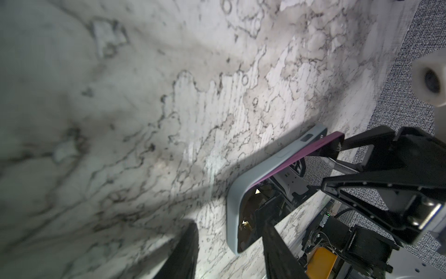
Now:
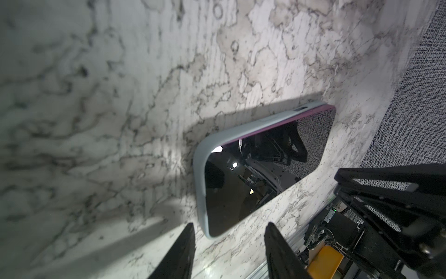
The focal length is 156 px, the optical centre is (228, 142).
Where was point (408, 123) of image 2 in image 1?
hidden
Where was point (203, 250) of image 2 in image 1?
[221, 269]
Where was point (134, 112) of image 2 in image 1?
[182, 168]
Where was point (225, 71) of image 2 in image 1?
[247, 121]
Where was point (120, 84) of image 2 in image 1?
[175, 150]
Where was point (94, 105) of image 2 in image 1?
[156, 170]
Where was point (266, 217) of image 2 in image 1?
hidden
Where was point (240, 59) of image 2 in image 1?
[258, 109]
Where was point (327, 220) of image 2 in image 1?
[322, 225]
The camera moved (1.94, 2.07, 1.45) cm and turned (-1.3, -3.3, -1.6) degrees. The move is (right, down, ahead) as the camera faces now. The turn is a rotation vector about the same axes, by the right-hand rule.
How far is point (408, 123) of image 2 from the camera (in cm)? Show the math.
In image 1: hidden, so can't triangulate
Estimated depth ~ 49.5 cm
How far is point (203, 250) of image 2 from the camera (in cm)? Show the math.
In image 1: (221, 269)
Lens distortion: small, but non-square pixels can throw off triangulation
Estimated depth ~ 12.6 cm
